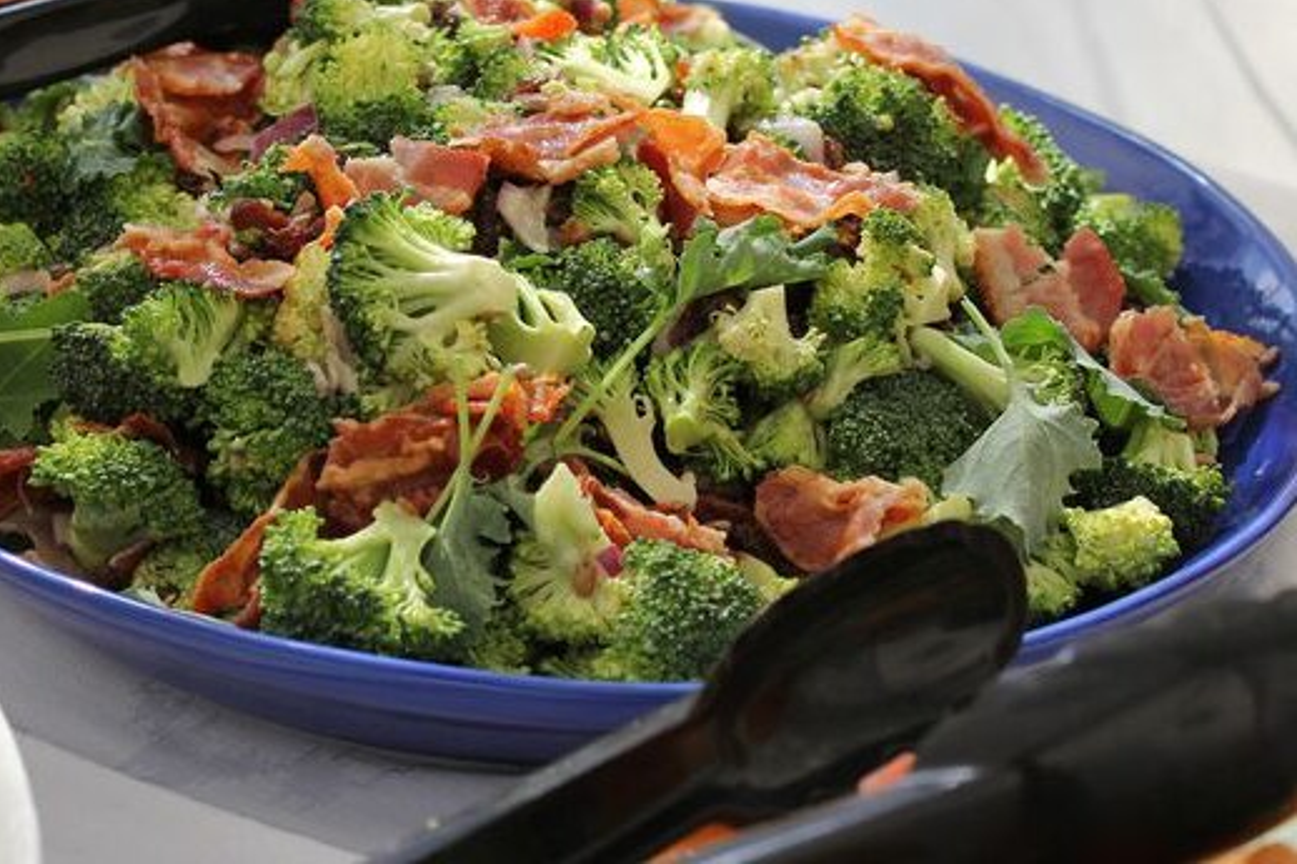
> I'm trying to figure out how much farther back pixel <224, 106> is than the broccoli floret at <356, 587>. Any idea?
Approximately 7.4 inches
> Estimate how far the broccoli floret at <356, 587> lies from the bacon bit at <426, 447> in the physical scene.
Approximately 1.7 inches
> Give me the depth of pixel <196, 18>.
Approximately 34.4 inches
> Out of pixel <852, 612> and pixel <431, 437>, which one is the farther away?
Pixel <431, 437>
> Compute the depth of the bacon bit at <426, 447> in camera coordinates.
Approximately 27.7 inches
